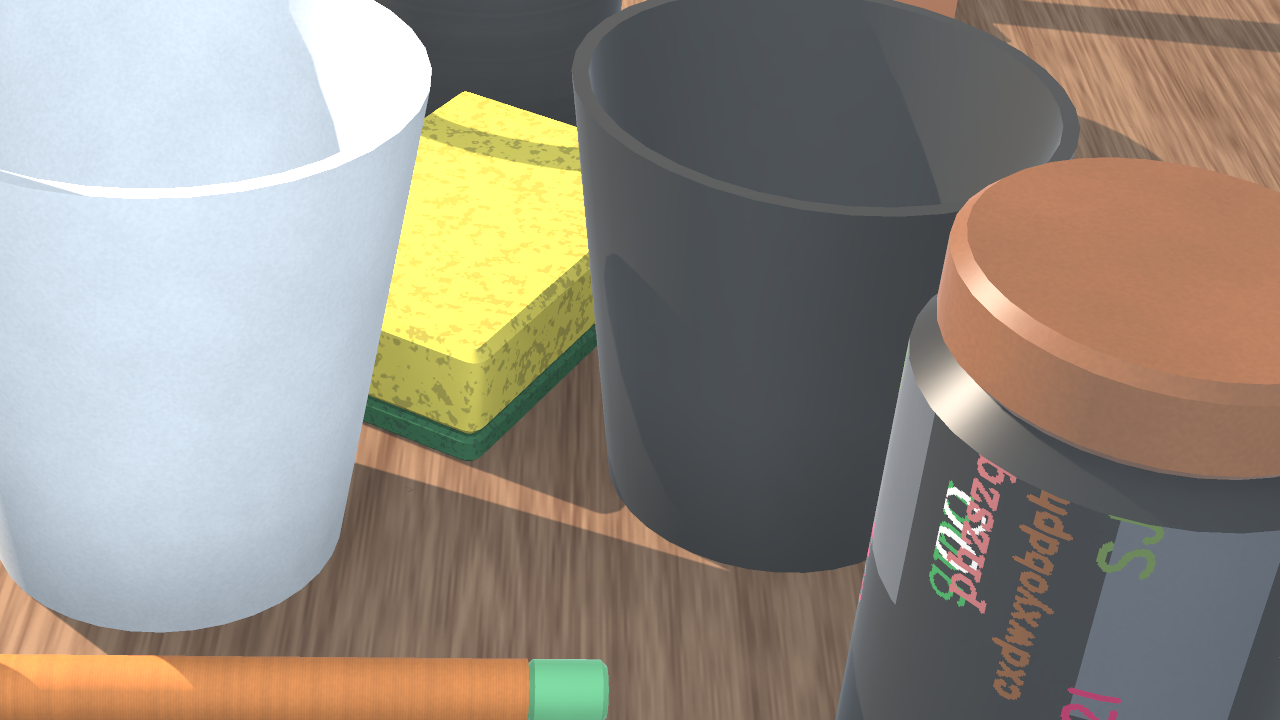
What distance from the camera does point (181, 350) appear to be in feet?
1.066

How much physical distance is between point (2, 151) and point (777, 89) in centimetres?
14.9

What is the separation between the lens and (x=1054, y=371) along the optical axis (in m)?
0.269

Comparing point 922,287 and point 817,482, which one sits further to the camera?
point 817,482

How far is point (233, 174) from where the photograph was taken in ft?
1.288

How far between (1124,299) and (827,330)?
0.084m

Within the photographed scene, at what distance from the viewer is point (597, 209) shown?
371 millimetres

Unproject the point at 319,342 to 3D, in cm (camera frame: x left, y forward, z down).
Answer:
(5.2, 34.0, -0.3)

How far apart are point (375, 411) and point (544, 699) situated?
9.2 cm

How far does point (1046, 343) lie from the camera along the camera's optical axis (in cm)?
26.9

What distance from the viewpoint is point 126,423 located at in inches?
13.13

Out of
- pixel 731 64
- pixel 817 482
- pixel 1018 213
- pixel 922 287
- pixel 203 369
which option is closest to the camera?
pixel 1018 213

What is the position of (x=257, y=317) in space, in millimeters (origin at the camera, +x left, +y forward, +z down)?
(59, 326, -7)

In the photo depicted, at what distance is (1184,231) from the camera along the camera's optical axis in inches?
11.61

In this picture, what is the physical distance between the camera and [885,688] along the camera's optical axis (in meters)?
0.313

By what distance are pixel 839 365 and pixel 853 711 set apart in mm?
64

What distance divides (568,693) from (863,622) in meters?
0.057

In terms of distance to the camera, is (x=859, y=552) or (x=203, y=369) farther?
(x=859, y=552)

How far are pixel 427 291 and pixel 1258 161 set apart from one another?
0.833 ft

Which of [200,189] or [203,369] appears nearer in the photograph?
[200,189]

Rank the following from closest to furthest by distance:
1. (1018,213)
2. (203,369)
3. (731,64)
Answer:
(1018,213) < (203,369) < (731,64)

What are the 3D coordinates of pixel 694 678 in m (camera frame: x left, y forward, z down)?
(-0.010, 0.370, 0.056)

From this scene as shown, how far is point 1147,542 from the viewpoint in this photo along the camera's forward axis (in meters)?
0.272
